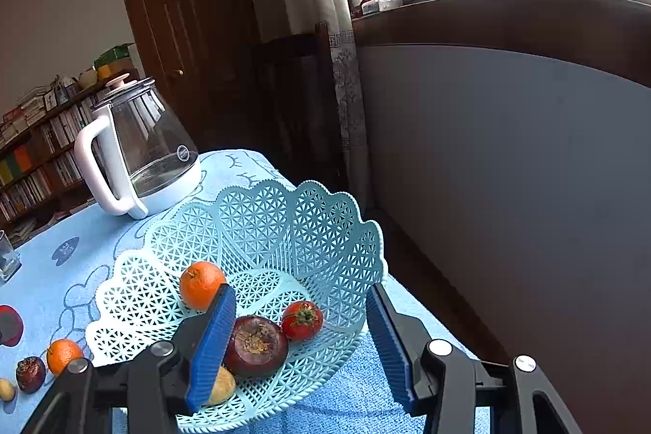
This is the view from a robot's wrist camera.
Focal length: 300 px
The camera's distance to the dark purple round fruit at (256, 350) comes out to 16 cm.
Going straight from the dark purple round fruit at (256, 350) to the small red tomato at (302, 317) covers 3 cm.
